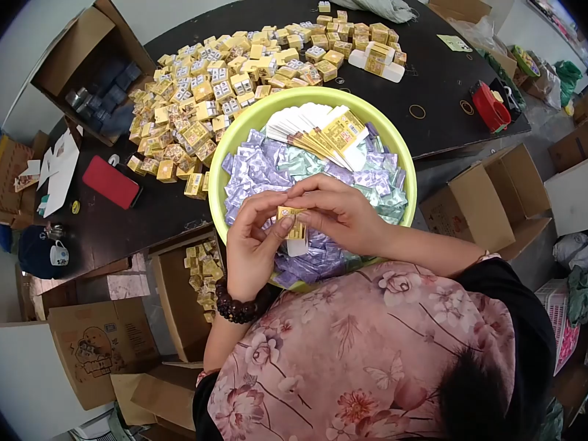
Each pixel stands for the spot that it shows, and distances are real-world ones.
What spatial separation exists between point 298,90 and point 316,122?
66 mm

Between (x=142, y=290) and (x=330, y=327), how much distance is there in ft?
4.613

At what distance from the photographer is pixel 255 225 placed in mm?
304

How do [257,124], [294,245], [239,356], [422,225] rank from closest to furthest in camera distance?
[239,356] → [294,245] → [257,124] → [422,225]

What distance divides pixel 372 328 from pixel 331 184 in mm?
166

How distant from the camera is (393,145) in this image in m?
0.363

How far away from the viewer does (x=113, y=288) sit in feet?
3.771

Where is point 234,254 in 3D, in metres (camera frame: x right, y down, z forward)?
(-0.070, 0.040, 0.255)

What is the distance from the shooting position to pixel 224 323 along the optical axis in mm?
289

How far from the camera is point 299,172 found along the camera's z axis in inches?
15.43

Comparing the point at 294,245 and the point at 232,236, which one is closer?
the point at 232,236

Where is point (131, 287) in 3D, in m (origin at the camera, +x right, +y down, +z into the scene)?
(-1.054, 0.425, 1.135)

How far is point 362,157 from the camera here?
0.383m

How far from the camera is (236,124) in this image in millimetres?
361

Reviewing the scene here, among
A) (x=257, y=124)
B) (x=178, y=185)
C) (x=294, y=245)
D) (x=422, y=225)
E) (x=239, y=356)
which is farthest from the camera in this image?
(x=422, y=225)

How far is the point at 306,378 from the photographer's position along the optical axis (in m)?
0.179

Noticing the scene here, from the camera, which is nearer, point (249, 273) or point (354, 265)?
point (249, 273)

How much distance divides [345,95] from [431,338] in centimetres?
37.8

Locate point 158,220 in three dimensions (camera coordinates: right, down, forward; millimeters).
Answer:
(-340, -1, 495)

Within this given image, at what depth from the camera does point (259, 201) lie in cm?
25.5

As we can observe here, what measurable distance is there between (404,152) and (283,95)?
23.5cm

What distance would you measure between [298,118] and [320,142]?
0.185 feet

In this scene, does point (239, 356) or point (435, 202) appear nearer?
point (239, 356)
